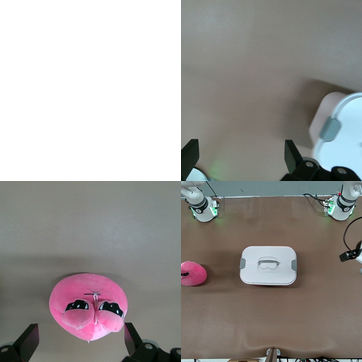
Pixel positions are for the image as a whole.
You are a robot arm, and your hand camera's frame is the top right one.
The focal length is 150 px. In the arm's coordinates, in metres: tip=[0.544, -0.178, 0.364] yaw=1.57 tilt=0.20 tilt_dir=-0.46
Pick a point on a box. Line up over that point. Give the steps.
Box: pixel (342, 136)
Spot straight below the gripper: (257, 82)
Offset right in the picture ≈ 0.230 m
Offset up in the picture ≈ -0.114 m
Picture right, in the arm's axes = (cos(yaw), sin(yaw)) = (cos(1.57), sin(1.57)) = (0.001, 1.000)
Picture up, in the arm's axes = (-sin(yaw), cos(yaw)) = (-1.000, 0.001)
Move = offset right × picture right + offset up × picture up = 0.230 × (0.001, 1.000) + (-0.114) × (-1.000, 0.001) = (0.114, 0.230) m
New position = tip + move = (0.544, -0.178) + (0.114, 0.230) = (0.658, 0.052) m
Distance to move = √(0.114² + 0.230²) = 0.257 m
Lined up to begin with (within 0.02 m)? 0.257 ≥ 0.02, so no
